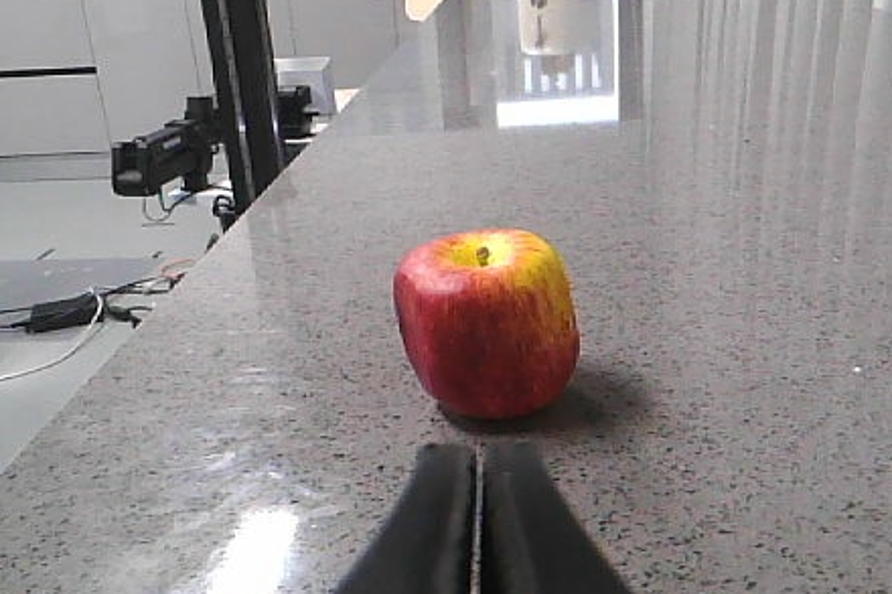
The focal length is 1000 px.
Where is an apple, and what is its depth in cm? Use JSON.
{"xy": [487, 325], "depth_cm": 35.7}
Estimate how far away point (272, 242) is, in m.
0.62
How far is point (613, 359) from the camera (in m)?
0.43
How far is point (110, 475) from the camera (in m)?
0.37
